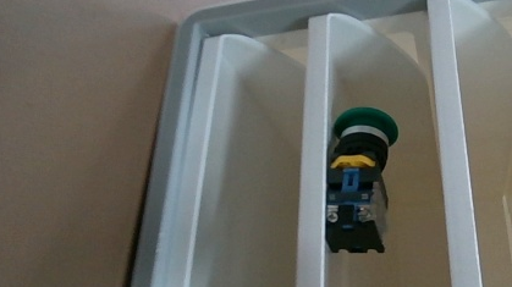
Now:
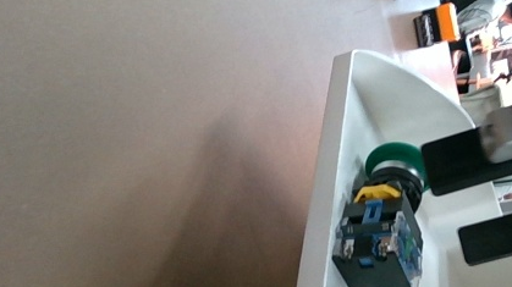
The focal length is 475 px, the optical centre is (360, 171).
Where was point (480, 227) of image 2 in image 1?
moved
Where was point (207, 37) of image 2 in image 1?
out of view
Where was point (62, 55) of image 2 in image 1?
out of view
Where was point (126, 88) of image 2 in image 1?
out of view
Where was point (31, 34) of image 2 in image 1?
out of view
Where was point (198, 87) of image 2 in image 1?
out of view
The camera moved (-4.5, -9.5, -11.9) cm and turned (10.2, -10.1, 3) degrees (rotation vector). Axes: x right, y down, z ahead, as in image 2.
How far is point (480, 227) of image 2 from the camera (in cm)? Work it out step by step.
Match in image 1: it moved, so can't triangulate
Depth by eye ≈ 31.1 cm
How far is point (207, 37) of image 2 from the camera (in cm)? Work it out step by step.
Match in image 1: out of view, so can't triangulate
Depth by eye ≈ 27.9 cm
